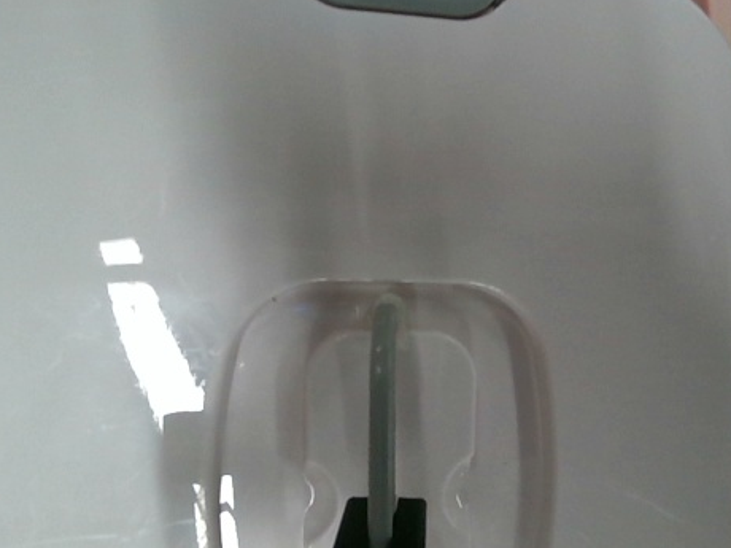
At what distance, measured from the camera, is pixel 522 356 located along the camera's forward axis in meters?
0.201

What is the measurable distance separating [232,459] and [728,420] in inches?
6.66

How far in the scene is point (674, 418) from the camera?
203 millimetres

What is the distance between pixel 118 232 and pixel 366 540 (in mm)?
117

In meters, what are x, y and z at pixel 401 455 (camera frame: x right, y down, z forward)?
(0.012, 0.058, 0.194)

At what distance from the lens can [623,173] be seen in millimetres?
201

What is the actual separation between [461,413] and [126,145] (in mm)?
132

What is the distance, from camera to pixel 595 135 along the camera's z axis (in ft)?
0.655

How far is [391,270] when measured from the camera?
0.647 ft

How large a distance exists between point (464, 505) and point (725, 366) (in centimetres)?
10.4

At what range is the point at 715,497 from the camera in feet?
0.665

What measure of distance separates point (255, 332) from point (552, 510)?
0.378 ft

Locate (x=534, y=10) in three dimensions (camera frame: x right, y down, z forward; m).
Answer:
(0.054, -0.084, 0.196)

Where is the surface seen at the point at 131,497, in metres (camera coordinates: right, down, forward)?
(-0.070, 0.068, 0.189)

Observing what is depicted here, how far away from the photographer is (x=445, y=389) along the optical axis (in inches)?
7.79

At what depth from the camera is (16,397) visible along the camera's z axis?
7.35 inches

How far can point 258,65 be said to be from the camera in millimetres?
193

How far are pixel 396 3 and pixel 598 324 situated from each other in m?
0.121
